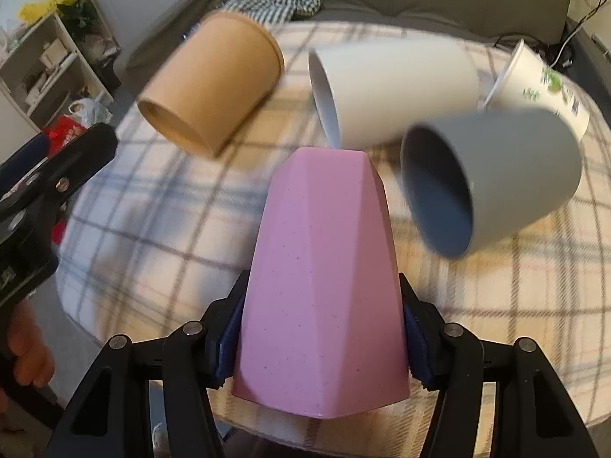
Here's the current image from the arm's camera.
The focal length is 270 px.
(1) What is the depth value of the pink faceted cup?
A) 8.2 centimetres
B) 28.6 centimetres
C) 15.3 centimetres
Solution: A
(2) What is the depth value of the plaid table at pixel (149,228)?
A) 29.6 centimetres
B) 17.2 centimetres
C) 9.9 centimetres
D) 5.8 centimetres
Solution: B
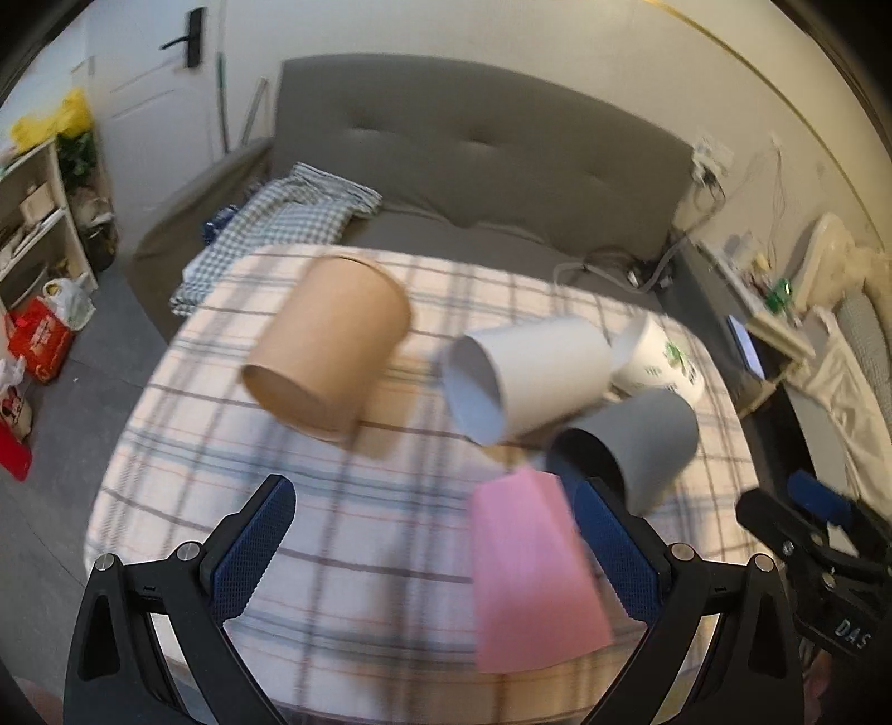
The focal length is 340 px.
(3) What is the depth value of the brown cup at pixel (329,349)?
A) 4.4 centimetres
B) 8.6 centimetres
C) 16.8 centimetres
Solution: C
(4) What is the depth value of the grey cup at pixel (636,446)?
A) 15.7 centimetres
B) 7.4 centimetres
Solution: A
